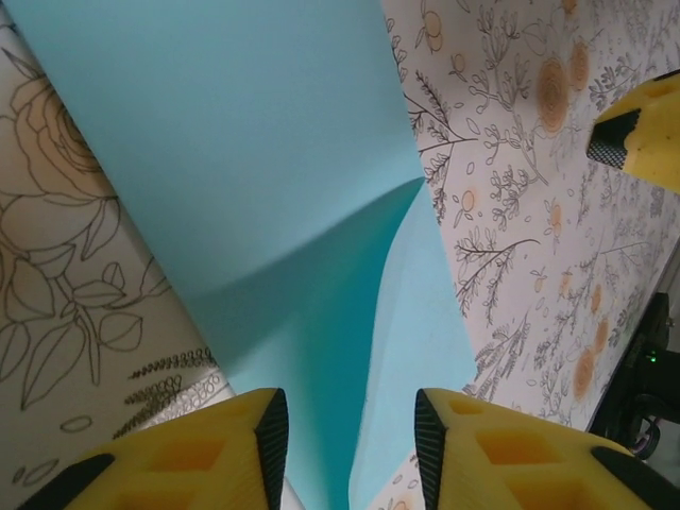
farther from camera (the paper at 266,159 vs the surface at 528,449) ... paper at 266,159
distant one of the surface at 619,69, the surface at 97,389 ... surface at 619,69
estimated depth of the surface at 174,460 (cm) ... 7.0
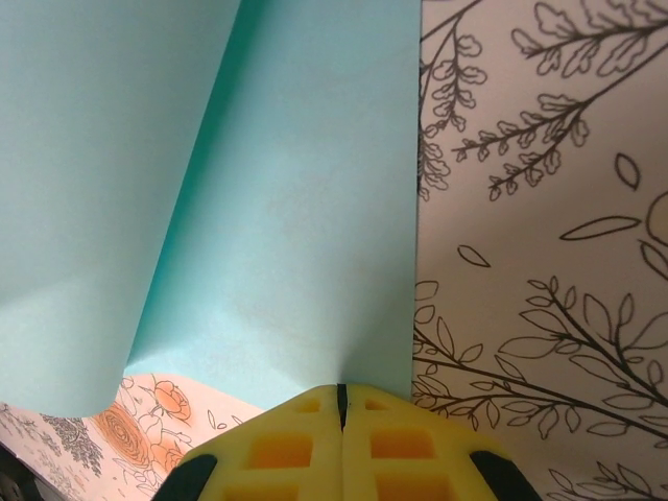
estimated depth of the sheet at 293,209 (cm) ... 8.2
